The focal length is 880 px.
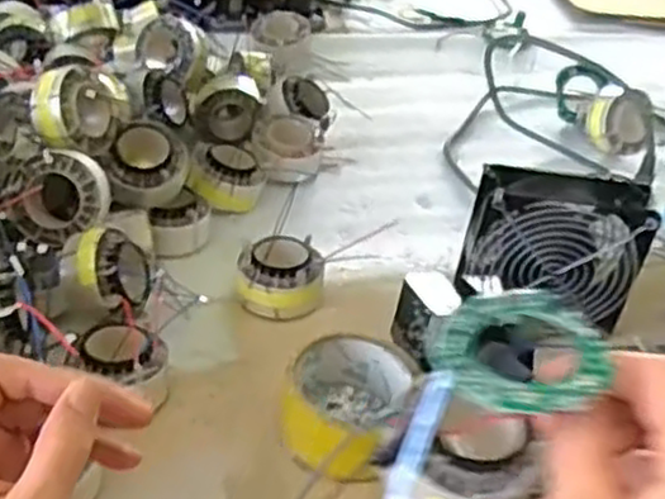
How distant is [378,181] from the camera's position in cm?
84.7

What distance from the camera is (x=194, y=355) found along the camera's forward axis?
626 mm

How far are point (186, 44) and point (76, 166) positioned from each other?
0.26m

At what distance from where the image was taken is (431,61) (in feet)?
3.58

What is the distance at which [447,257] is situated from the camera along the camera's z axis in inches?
29.26

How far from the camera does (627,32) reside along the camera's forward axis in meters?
1.23

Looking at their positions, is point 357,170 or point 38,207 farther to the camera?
point 357,170

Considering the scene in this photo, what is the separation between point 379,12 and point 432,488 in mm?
935

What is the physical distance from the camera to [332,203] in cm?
80.2

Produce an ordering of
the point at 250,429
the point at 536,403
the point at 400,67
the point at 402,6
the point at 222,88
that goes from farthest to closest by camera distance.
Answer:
1. the point at 402,6
2. the point at 400,67
3. the point at 222,88
4. the point at 250,429
5. the point at 536,403

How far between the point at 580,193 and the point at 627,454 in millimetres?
354

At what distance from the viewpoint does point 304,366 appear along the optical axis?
576mm

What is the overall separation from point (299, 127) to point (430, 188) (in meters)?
0.14

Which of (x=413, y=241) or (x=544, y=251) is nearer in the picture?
(x=544, y=251)

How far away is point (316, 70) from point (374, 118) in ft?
0.42

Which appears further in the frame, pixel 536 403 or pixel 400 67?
pixel 400 67

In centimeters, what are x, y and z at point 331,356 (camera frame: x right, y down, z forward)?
(-0.1, 7.2, 58.5)

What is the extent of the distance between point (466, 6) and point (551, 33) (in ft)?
0.41

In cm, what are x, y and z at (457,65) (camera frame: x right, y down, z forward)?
(15.2, -22.5, 109.1)

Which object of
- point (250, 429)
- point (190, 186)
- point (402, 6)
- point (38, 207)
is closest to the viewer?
point (250, 429)

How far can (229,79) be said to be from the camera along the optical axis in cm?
85.7

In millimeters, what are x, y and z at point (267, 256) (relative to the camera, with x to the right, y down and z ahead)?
(-48, 5, 642)

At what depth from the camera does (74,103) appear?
0.63 m
